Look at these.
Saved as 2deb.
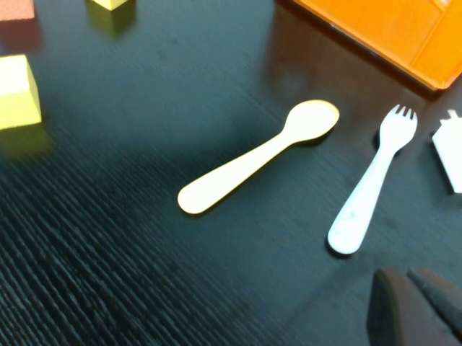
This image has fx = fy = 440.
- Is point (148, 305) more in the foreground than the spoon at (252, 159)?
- yes
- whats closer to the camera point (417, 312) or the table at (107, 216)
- Point (417, 312) is closer.
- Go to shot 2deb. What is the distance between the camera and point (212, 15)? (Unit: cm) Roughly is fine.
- The depth is 42 cm.
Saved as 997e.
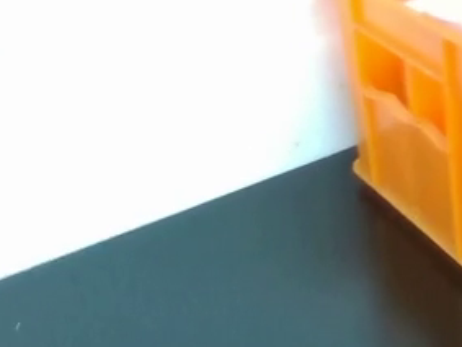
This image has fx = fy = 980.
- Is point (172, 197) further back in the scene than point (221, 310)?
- yes
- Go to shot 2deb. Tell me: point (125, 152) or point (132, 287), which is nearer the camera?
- That would be point (132, 287).
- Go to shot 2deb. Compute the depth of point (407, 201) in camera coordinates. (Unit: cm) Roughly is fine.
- 33 cm or so.
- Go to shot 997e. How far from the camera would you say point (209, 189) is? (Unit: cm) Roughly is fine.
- Close to 60 cm.
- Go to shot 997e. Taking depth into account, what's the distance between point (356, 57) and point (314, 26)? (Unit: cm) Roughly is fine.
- Best guess: 6 cm.
